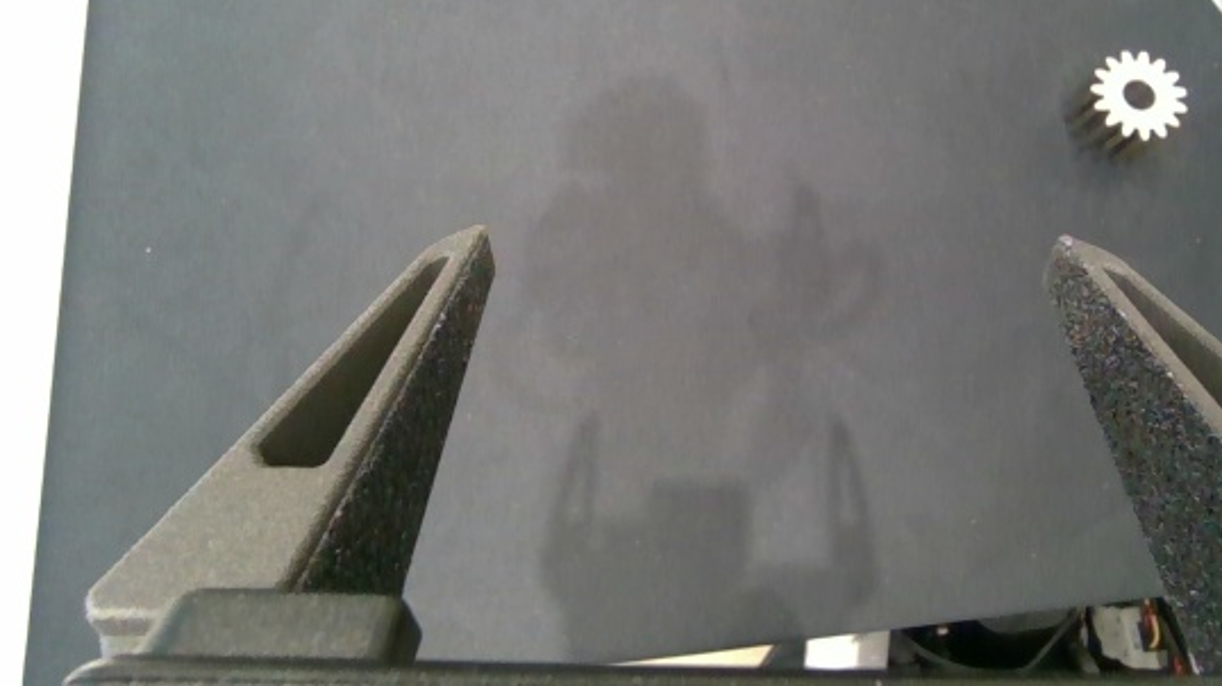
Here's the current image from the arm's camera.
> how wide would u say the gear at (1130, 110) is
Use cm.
3.8
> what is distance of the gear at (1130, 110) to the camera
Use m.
0.316
